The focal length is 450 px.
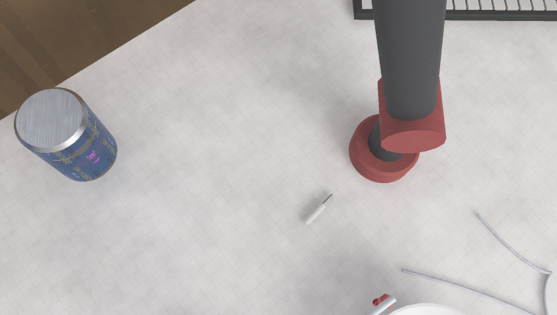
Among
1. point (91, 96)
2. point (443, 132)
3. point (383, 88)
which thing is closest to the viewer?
point (383, 88)

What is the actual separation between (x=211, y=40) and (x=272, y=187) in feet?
0.746

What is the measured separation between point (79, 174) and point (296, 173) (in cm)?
25.6

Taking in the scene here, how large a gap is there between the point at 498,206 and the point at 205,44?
0.437 metres

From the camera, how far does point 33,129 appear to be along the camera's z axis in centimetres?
45.5

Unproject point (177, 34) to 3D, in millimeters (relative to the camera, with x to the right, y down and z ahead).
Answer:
(-140, -171, 627)

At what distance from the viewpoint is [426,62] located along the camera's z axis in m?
0.334

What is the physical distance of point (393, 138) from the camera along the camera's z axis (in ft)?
1.452

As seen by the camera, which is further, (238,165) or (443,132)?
(238,165)

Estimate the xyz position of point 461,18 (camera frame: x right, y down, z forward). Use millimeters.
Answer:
(261, -199, 645)

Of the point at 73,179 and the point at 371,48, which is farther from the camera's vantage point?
the point at 371,48

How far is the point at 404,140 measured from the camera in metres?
0.445

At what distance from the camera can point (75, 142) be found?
0.459 m

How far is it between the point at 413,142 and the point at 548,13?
37.2 centimetres

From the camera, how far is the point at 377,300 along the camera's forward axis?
13.74 inches

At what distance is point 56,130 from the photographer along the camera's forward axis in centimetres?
45.6

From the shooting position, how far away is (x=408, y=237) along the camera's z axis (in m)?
0.543

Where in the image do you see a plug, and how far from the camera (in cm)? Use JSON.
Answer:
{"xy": [316, 210], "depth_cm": 54.1}

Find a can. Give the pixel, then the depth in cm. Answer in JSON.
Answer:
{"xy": [66, 134], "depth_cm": 45.5}
